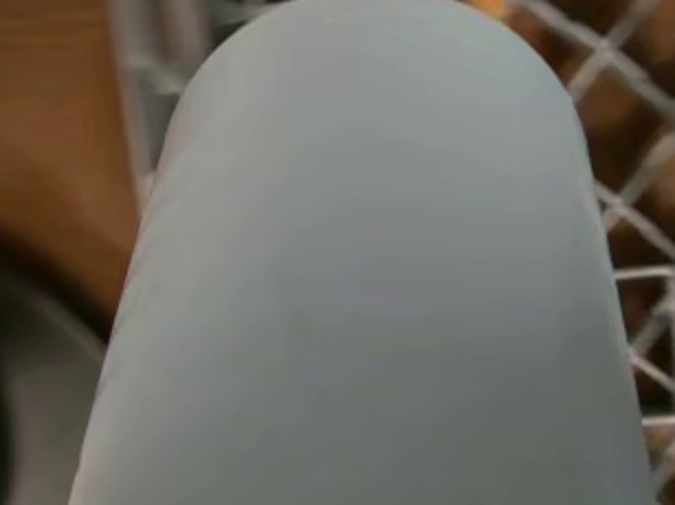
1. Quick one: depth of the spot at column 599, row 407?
Roughly 3.0 inches
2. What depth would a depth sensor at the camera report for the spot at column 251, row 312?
Roughly 2.9 inches
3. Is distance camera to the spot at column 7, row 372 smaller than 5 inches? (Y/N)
N
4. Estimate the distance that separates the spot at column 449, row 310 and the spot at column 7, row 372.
Roughly 12.4 inches
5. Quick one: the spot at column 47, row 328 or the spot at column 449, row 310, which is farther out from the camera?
The spot at column 47, row 328
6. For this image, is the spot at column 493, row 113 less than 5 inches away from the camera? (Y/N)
Y
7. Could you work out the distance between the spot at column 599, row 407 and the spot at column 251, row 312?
Roughly 1.5 inches
